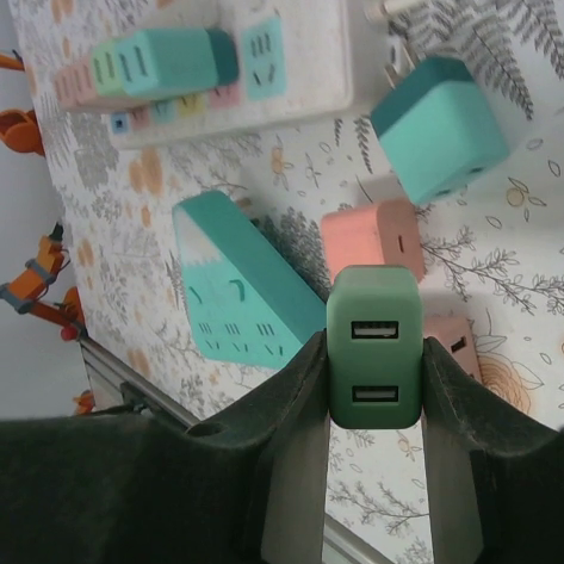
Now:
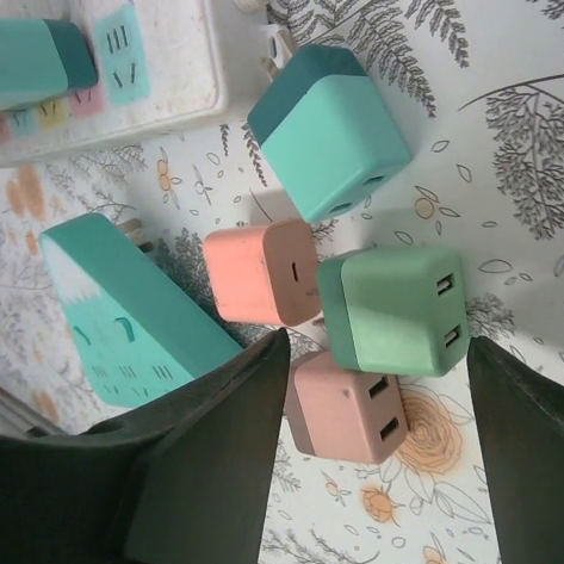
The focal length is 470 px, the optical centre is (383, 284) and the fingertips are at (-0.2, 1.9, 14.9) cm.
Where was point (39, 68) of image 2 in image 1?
[195, 67]
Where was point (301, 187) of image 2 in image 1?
[411, 173]
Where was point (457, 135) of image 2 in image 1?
[550, 135]
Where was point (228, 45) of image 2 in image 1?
[358, 53]
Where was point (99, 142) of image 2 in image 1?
[231, 130]
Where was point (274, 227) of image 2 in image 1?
[386, 205]
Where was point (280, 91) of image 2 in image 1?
[402, 92]
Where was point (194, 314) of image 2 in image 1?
[295, 282]
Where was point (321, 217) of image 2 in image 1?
[424, 200]
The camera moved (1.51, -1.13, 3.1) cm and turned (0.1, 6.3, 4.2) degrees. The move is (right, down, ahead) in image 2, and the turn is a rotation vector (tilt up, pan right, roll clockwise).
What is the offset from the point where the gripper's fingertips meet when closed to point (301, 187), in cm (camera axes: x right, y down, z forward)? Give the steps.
Same point in image 1: (411, 173)
Lens distortion: small
Corrected for the turn = (411, 173) rotated by (-0.1, -6.3, -4.2) degrees = (351, 174)
Disparity in x = 351 − 301 = 50 px
Pixels from centre = 351 − 383 = -32 px
Depth = (focal length × move right − pixels from centre × move ahead) ÷ disparity = (470 × 1.51 − (-32) × 3.1) ÷ 50 = (709.7 − (-99.2)) ÷ 50 = 808.9 ÷ 50 = 16.2 cm
Right of the camera = (x − centre x) × depth ÷ focal length = (301 − 383) × 16.2 ÷ 470 = -2.8 cm
Down from the camera = (y − centre y) × depth ÷ focal length = (187 − 284) × 16.2 ÷ 470 = -3.3 cm
From the fingertips = (right, down, depth) − fingertips = (-2.8, -3.3, 16.2) − (-0.2, 1.9, 14.9) = (-2.6, -5.2, 1.3) cm
Is that point where the fingertips would close? no
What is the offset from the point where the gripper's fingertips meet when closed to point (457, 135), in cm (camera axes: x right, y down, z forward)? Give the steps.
Same point in image 1: (550, 135)
Lens distortion: small
Corrected for the turn = (550, 135) rotated by (-0.1, -6.3, -4.2) degrees = (483, 131)
Disparity in x = 483 − 457 = 26 px
Pixels from centre = 483 − 383 = 100 px
Depth = (focal length × move right − pixels from centre × move ahead) ÷ disparity = (470 × 1.51 − 100 × 3.1) ÷ 26 = (709.7 − 310) ÷ 26 = 399.7 ÷ 26 = 15.4 cm
Right of the camera = (x − centre x) × depth ÷ focal length = (457 − 383) × 15.4 ÷ 470 = 2.4 cm
Down from the camera = (y − centre y) × depth ÷ focal length = (135 − 284) × 15.4 ÷ 470 = -4.9 cm
From the fingertips = (right, down, depth) − fingertips = (2.4, -4.9, 15.4) − (-0.2, 1.9, 14.9) = (2.6, -6.8, 0.5) cm
Is that point where the fingertips would close? no
